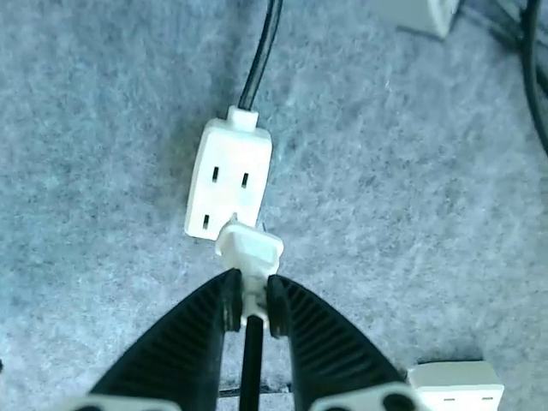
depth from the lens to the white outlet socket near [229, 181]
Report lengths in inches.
Looks like 6.1 in.
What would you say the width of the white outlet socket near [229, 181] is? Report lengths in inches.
It's about 1.2 in across.
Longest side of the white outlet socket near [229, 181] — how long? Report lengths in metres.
Estimated 0.054 m.
